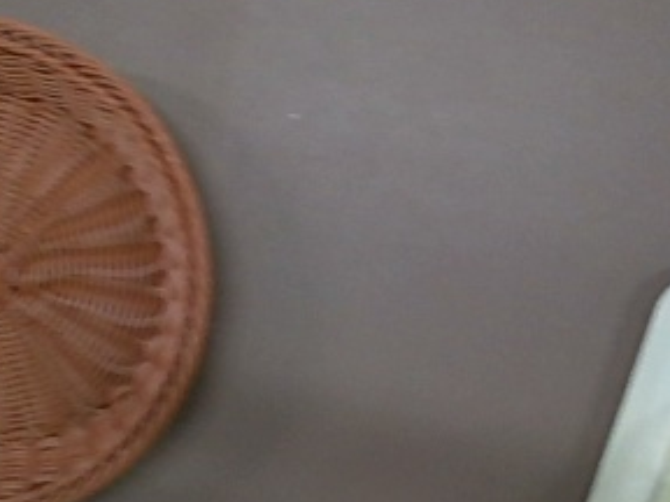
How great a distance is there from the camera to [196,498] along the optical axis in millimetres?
564

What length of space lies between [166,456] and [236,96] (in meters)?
0.230

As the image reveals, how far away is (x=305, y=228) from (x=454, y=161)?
9.9 cm

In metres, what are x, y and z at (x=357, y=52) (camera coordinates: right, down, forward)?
(0.013, -0.119, 0.553)

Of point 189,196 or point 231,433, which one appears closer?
point 189,196

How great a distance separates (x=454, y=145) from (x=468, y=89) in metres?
0.034

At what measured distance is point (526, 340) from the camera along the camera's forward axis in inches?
21.79

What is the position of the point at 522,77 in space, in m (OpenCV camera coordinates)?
(0.111, -0.102, 0.549)

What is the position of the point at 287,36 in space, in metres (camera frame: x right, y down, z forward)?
(-0.029, -0.129, 0.554)

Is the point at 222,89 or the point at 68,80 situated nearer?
the point at 68,80

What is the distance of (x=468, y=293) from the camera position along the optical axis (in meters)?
0.554

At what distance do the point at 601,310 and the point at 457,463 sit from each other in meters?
0.129

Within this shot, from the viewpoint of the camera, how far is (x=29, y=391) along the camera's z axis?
553 mm

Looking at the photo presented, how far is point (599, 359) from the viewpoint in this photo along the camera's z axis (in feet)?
1.812

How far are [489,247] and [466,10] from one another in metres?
0.142

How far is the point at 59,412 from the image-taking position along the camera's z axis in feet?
1.807

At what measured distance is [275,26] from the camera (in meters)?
0.554

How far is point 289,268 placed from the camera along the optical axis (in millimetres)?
557

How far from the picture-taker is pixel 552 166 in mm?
550

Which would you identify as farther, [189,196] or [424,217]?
[424,217]

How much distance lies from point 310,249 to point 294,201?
0.103ft
